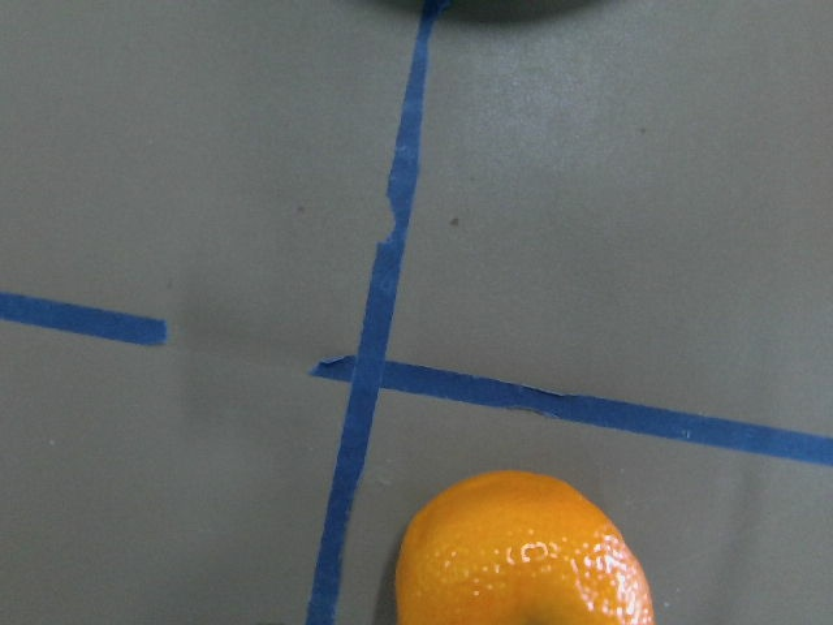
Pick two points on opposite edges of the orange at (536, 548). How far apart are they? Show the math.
Actual span ≈ 6.6 cm
Opposite edges: (401, 548), (628, 548)
Apparent span = 628 - 401 = 227 px
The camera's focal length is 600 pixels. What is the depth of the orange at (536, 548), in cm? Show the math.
Depth = focal length * actual span / apparent span = 600 * 6.6 / 227 = 17.4 cm
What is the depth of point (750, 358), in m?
0.213
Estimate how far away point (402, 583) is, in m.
0.172
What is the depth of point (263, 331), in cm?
21.4
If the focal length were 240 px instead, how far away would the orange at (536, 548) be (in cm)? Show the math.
Depth = focal length * actual span / apparent span = 240 * 6.6 / 227 = 7.0 cm
